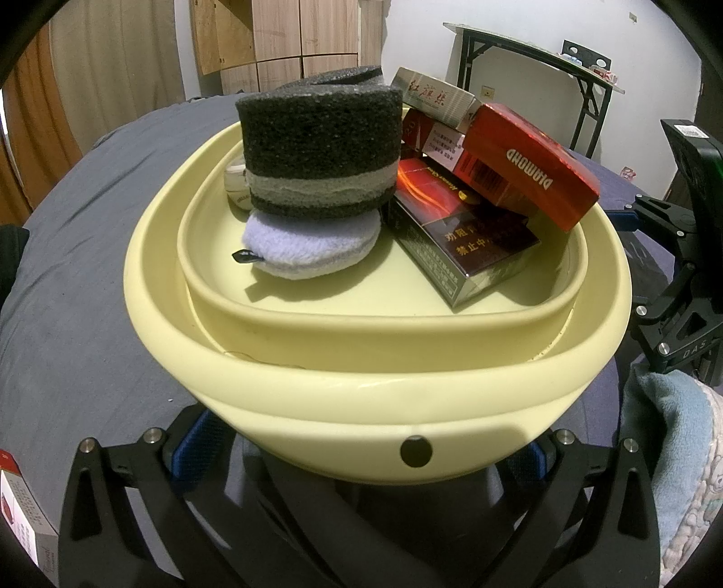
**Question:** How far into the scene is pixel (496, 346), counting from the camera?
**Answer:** 7.7 centimetres

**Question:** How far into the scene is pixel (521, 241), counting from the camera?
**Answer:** 11.2 centimetres

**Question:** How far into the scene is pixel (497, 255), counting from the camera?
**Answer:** 10.6 centimetres

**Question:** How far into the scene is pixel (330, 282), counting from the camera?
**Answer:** 12.5 centimetres

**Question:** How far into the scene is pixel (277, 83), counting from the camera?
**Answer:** 137.5 centimetres

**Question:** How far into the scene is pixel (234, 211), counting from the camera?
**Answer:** 15.3 centimetres

